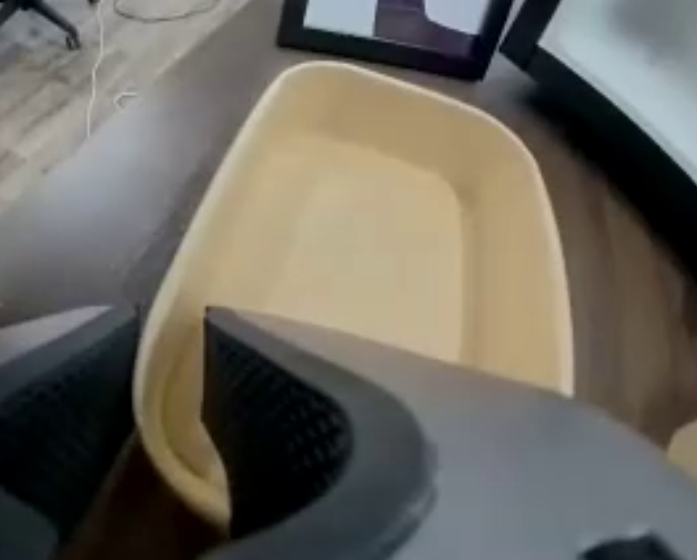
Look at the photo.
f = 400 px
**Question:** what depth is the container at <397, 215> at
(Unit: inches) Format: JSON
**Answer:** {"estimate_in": 7.2}

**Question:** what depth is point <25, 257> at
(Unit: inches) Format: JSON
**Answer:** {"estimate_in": 4.7}

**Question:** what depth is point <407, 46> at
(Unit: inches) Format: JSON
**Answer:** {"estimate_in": 9.8}

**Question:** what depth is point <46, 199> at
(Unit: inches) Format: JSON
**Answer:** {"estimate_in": 5.1}

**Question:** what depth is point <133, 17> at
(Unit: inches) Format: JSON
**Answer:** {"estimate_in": 48.0}

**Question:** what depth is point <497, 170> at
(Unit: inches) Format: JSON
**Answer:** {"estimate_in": 7.3}

